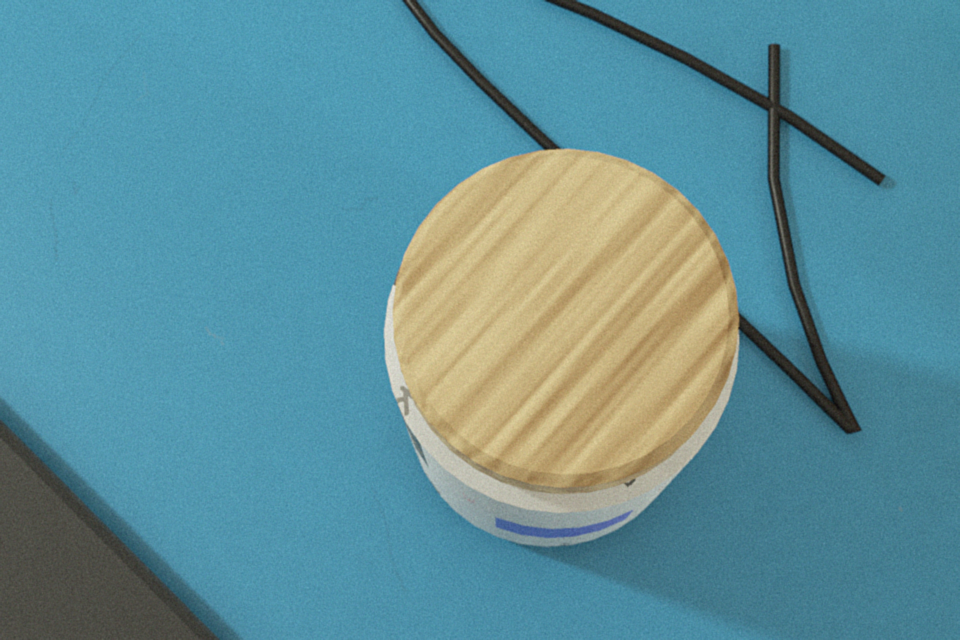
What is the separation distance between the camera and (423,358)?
0.28 m

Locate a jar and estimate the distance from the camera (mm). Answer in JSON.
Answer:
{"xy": [560, 343], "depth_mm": 283}

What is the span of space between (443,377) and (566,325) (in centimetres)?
2.3

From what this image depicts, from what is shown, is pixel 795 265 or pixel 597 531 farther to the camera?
pixel 795 265

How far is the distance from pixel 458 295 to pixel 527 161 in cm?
2.7

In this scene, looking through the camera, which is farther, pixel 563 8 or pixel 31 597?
pixel 563 8

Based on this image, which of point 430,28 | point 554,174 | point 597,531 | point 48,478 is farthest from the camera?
point 430,28

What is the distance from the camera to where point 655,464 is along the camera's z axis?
28.3cm

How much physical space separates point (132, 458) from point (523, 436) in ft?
0.47

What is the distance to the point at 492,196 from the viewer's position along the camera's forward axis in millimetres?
288

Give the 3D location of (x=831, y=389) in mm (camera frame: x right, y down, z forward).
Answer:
(83, 16, 389)

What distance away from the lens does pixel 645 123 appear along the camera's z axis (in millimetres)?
406

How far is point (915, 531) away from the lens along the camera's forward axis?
1.261 feet

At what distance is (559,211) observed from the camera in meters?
0.29

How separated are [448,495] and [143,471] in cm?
8.1

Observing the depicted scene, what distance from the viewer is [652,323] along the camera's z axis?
0.929 feet

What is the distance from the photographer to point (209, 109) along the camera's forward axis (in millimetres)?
408

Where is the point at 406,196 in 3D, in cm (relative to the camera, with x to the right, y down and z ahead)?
(-1.8, -3.0, 40.3)
